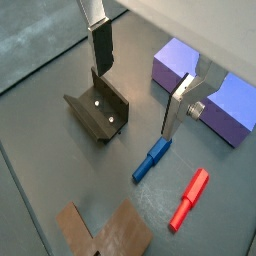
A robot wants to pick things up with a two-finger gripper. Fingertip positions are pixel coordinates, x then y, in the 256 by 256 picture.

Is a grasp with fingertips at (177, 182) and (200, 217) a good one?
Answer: Yes

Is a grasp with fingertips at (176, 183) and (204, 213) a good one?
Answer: Yes

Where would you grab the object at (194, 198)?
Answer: [[177, 189], [199, 212]]

